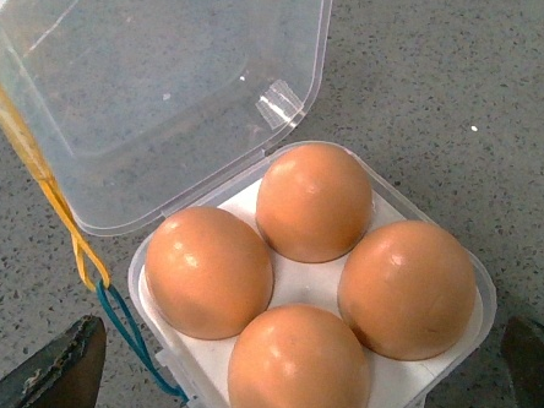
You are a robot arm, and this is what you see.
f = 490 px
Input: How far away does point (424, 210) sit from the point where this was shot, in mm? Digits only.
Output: 226
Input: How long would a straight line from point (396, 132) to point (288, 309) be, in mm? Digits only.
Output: 147
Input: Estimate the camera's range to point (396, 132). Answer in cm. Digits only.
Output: 25.6
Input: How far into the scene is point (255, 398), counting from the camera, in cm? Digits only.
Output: 13.0
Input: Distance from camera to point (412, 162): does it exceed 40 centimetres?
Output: No
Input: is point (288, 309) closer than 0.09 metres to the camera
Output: No
